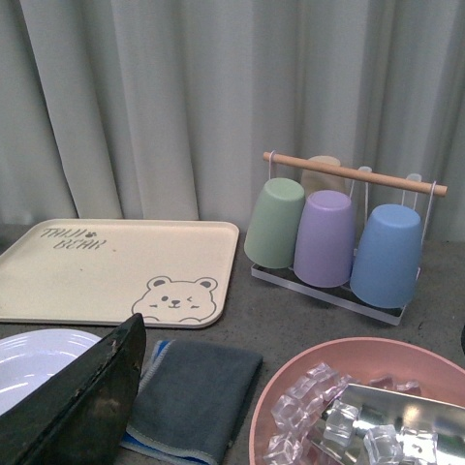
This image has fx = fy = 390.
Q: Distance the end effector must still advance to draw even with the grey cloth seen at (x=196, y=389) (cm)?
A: 18.8
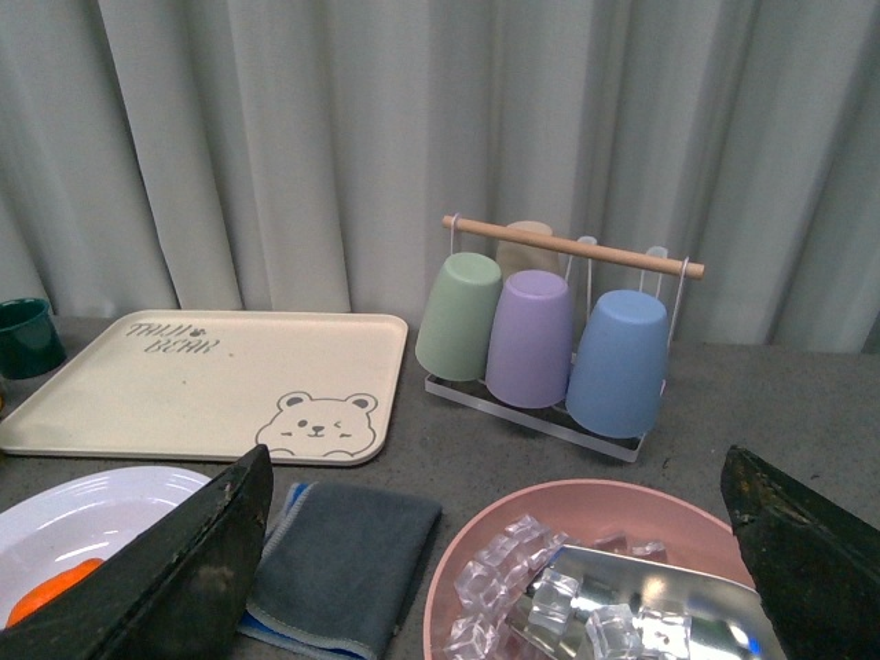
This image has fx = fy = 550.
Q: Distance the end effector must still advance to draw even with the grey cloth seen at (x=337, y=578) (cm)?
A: 16.9
